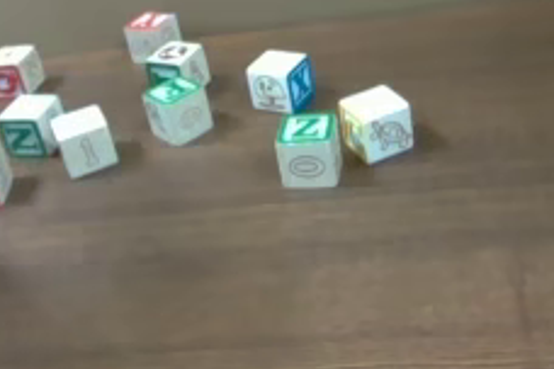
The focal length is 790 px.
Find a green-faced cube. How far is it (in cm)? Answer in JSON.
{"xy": [307, 149], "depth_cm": 42.5}
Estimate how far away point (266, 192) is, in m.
0.437
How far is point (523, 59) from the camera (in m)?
0.528
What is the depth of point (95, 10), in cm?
63.7
